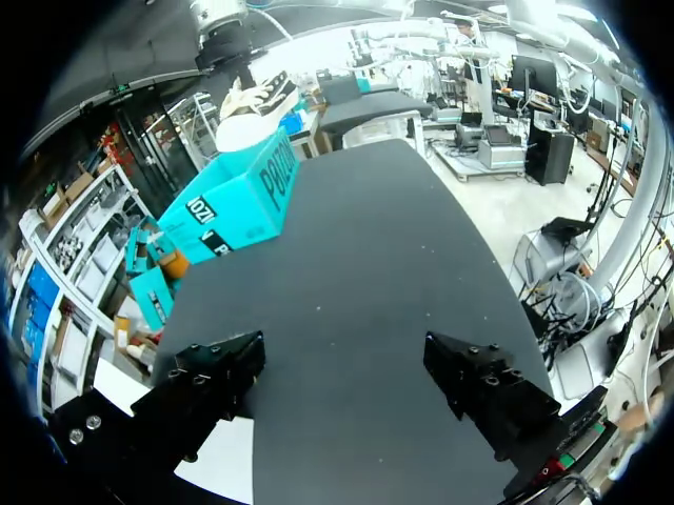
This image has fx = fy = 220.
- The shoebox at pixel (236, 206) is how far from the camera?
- Roughly 39.0 cm.
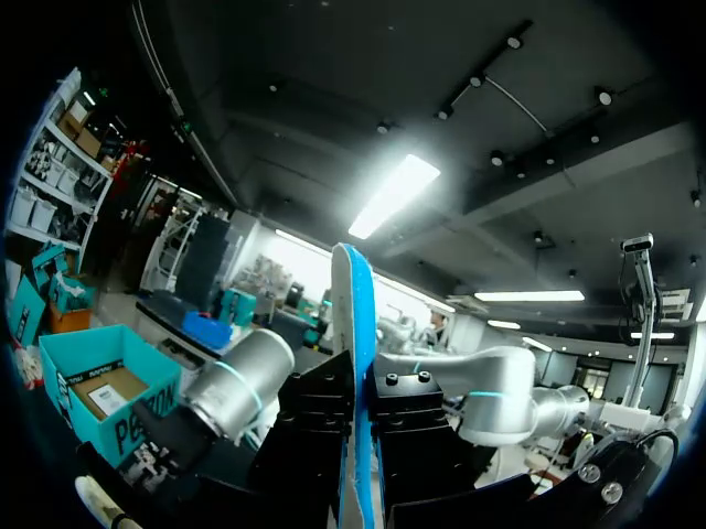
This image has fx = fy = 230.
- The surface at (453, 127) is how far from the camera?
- Roughly 199.4 cm.
